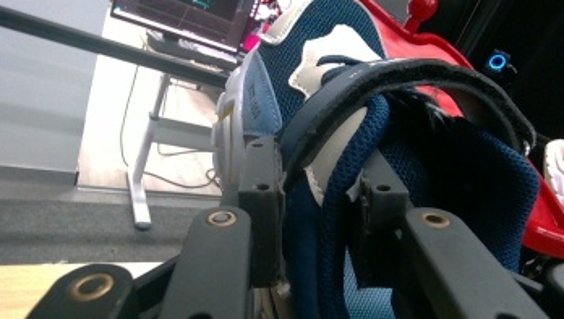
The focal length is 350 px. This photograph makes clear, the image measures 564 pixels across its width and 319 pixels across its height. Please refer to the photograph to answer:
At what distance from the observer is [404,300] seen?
0.075 meters

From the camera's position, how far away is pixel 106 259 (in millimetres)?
1320

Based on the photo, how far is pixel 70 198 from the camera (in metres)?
1.546

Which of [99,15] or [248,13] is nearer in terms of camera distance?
[99,15]

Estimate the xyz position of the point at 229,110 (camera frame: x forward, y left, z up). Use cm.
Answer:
(16.6, 2.5, 2.3)

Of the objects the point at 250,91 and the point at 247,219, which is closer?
the point at 247,219

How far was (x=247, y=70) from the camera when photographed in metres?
0.164

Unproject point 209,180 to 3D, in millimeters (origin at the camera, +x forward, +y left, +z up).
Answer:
(2182, 446, -132)

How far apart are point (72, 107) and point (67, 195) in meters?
0.392

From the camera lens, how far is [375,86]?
98 millimetres

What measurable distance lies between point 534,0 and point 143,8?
1545 millimetres

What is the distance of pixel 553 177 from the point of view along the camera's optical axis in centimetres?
39.8

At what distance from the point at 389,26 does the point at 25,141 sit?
157.1cm

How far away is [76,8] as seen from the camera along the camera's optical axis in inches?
51.83

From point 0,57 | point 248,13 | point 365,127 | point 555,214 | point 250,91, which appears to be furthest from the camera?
point 248,13

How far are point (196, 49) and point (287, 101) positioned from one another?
1.611 m

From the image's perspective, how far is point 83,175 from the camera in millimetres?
1720

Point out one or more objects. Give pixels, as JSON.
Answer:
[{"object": "sneaker", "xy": [396, 164]}]
